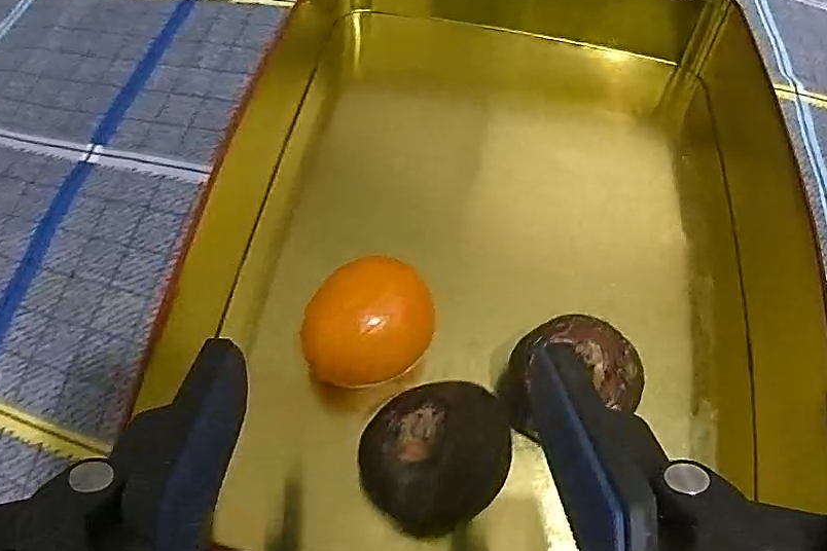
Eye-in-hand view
Do you know how wide the orange fruit at (368, 320) is?
Looks like 1.5in.

From this vantage point, how far off is the orange fruit at (368, 320)?
Somewhere near 6.4in.

how far is it the orange fruit at (368, 320) to the dark brown fruit at (436, 450)
Close to 1.5in.

Distance of the dark brown fruit at (436, 450) from the lens?
Close to 5.7in.

